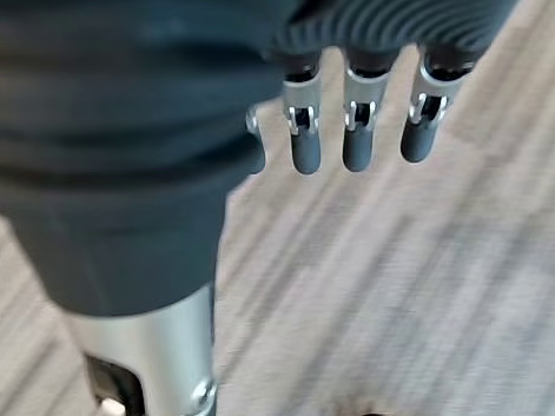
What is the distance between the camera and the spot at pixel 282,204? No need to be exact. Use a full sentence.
From the lens, the spot at pixel 282,204 is about 69 cm away.
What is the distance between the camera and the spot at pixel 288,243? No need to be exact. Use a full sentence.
From the lens, the spot at pixel 288,243 is about 66 cm away.
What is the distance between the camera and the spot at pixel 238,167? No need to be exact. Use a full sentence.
From the lens, the spot at pixel 238,167 is about 6 cm away.
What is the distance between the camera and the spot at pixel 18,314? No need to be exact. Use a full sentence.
From the lens, the spot at pixel 18,314 is about 70 cm away.
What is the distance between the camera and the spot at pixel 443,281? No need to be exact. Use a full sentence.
From the lens, the spot at pixel 443,281 is about 61 cm away.
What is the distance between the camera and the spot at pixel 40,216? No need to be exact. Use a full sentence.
From the lens, the spot at pixel 40,216 is about 6 cm away.
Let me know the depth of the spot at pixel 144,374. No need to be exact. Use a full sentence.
The distance from the camera to the spot at pixel 144,374 comes out to 7 cm.
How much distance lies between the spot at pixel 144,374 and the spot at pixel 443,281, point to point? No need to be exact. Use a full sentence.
The direct distance between the spot at pixel 144,374 and the spot at pixel 443,281 works out to 62 cm.
